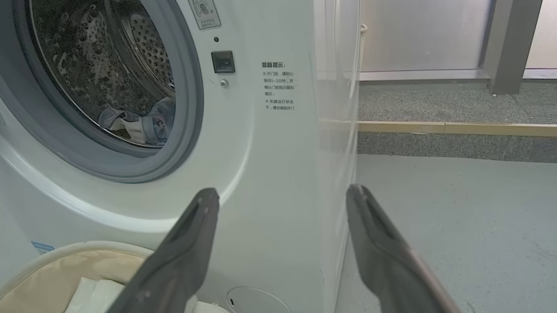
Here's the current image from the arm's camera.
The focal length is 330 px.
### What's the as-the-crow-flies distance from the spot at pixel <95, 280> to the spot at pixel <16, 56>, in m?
0.381

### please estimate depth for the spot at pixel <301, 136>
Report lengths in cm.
32.7

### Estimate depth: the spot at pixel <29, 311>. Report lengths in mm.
494

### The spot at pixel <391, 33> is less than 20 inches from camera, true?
No

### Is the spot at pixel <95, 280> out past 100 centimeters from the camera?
No

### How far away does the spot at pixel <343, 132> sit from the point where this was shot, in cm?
49.5

